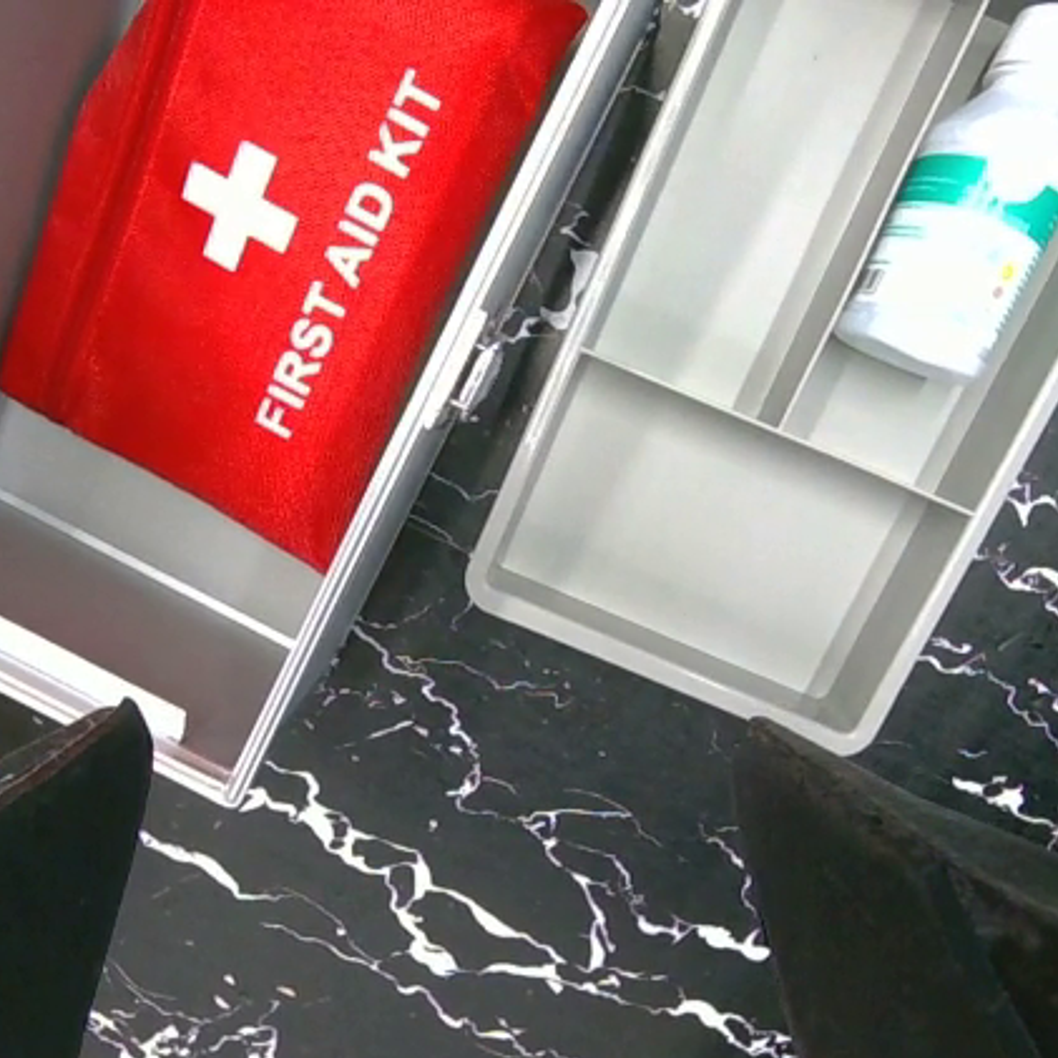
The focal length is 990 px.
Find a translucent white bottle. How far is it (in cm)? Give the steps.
Pixel: (993, 182)
Opposite edges: (921, 152), (1057, 223)
Apparent size = √((1057 − 921)² + (223 − 152)²) = 153 px
True size ≈ 4.2 cm
Depth = focal length × true size ÷ apparent size = 990 × 4.2 ÷ 153 = 27.2 cm
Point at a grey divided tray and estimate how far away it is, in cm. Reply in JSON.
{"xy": [742, 513], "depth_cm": 34.0}
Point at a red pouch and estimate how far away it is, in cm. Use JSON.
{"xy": [290, 164], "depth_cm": 28.9}
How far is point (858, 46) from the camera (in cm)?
30.3
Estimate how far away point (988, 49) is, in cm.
29.9
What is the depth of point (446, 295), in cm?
30.8
